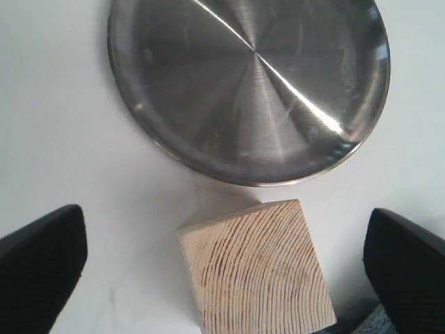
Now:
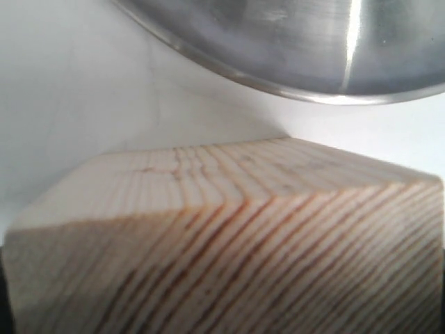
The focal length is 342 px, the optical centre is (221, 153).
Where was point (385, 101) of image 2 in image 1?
[302, 181]
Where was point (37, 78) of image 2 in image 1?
[149, 197]
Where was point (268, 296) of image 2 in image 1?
[254, 243]
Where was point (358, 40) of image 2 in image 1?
[284, 156]
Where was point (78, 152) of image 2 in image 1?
[168, 227]
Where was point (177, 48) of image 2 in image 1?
[206, 174]
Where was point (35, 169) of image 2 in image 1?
[151, 238]
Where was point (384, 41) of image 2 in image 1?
[296, 155]
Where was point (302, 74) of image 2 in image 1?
[262, 175]
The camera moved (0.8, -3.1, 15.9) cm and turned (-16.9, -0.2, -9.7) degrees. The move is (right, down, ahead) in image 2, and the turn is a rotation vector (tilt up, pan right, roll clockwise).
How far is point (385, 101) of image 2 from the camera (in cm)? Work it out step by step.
In image 1: (302, 181)
Lens distortion: small
With the camera's turn undone = (302, 181) rotated by (16.9, 0.2, 9.7) degrees = (307, 93)
Parallax in x = 307 − 385 = -78 px
Pixels from centre = 307 − 221 = 86 px
Depth = (focal length × move right − pixels from centre × move ahead) ÷ parallax = (342 × 0.8 − 86 × 15.9) ÷ (-78) = (273.6 − 1367.4) ÷ (-78) = -1093.8 ÷ (-78) = 14.0 cm
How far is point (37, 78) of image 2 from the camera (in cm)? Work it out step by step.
In image 1: (149, 197)
Lens distortion: small
With the camera's turn undone = (149, 197) rotated by (16.9, 0.2, 9.7) degrees = (152, 83)
Parallax in x = 152 − 37 = 115 px
Pixels from centre = 152 − 221 = -69 px
Depth = (focal length × move right − pixels from centre × move ahead) ÷ parallax = (342 × 0.8 − (-69) × 15.9) ÷ 115 = (273.6 − (-1097.1)) ÷ 115 = 1370.7 ÷ 115 = 11.9 cm
